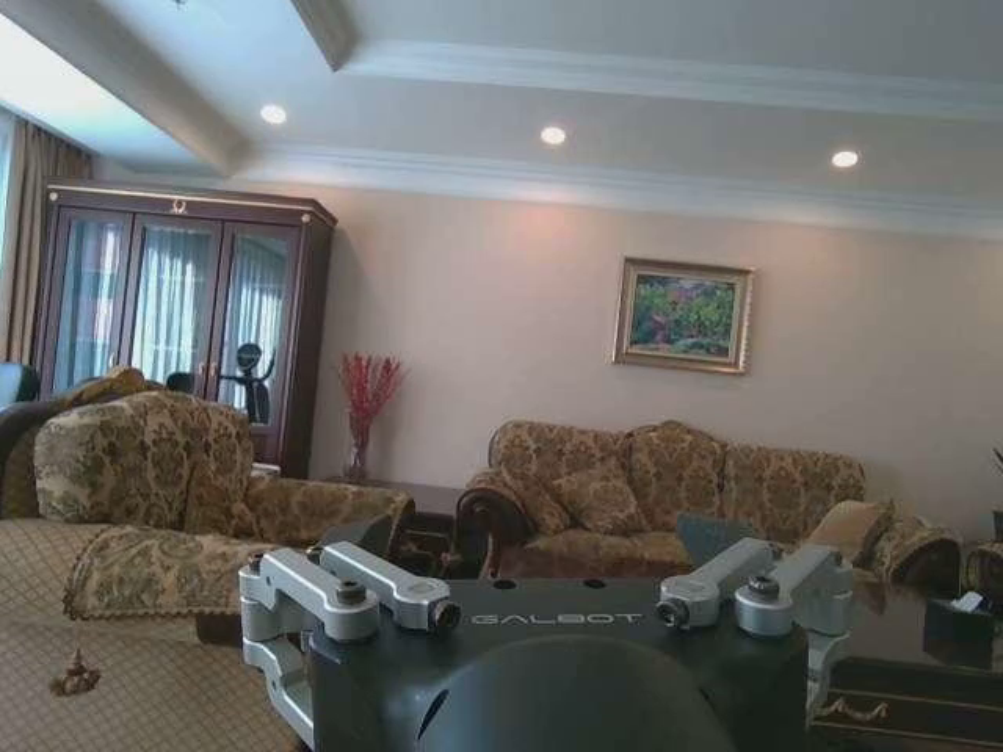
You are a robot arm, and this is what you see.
**Measure the width of the framed painting from the image. Answer in m.**
0.80m.

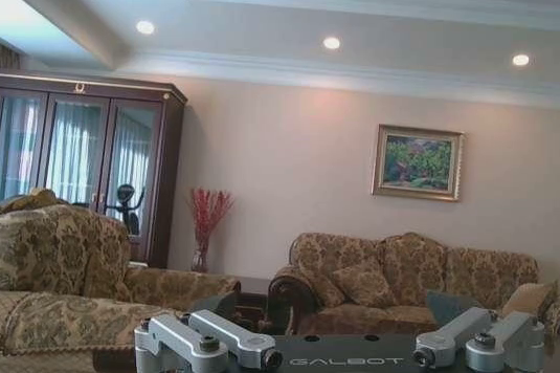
**Measure the width of the framed landscape painting from the image. Answer in m.**
0.79m.

